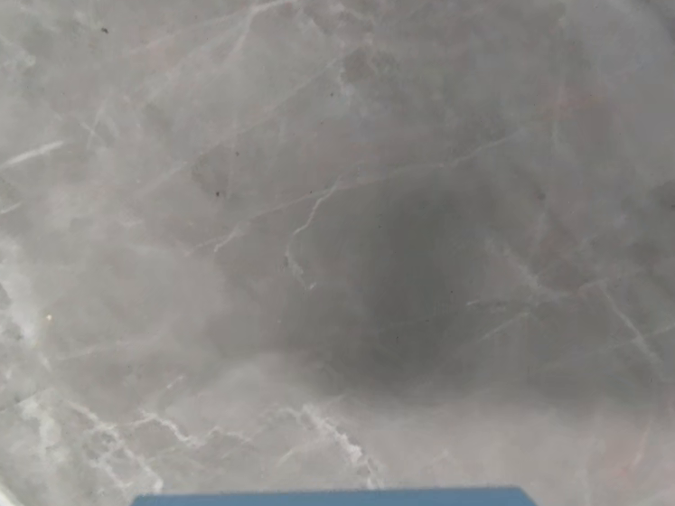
From the camera, how far is the spot at column 353, row 70? -> 15.5 cm.
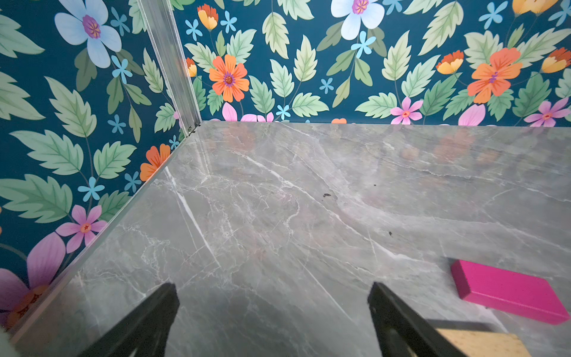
From the camera, how far is the spot at column 510, row 261? -> 19.3 cm.
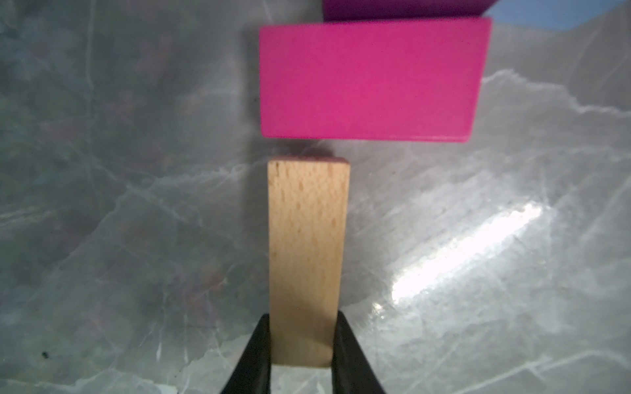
From the camera, how far is the spot at column 552, row 15? -> 6.2 cm.
